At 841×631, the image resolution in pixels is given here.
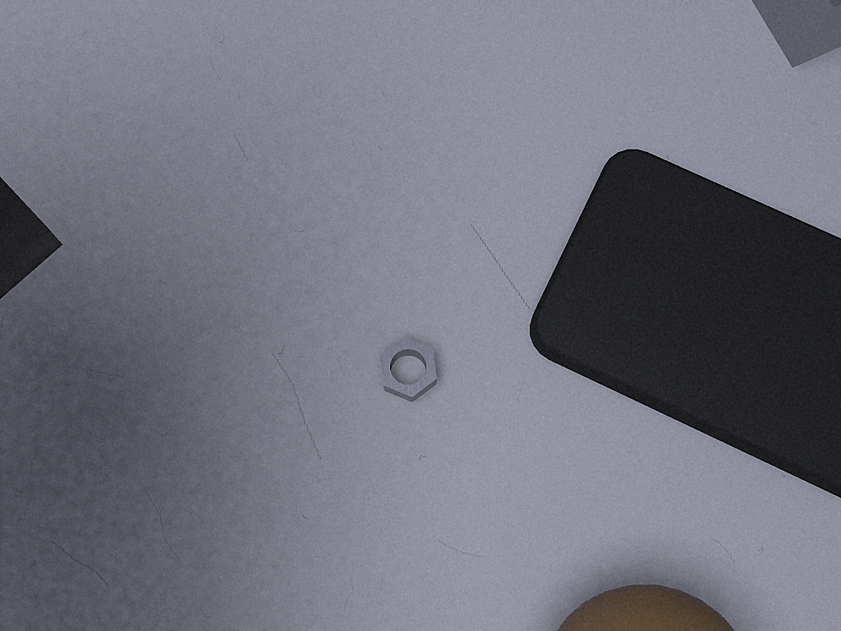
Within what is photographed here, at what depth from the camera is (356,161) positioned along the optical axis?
0.367m

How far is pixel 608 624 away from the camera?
0.285 m

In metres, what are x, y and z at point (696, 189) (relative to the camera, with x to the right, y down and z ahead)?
(0.086, -0.039, 0.357)

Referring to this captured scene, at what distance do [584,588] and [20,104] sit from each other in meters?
0.234

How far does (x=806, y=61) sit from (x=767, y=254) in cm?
7.3

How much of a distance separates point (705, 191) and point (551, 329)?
0.218 feet

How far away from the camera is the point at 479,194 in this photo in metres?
0.365

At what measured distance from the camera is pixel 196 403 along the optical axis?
346mm

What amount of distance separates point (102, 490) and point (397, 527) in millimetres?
88

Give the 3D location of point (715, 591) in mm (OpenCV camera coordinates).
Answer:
(86, 80, 333)

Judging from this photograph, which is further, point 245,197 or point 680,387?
point 245,197

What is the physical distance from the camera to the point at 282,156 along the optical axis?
36.8cm

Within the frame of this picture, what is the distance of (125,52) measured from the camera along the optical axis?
1.237 ft

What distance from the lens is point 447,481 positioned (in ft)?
1.118

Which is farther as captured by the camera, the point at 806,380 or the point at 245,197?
the point at 245,197

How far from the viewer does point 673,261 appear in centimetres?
35.0

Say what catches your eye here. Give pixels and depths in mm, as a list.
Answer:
- nut (413, 351): 344 mm
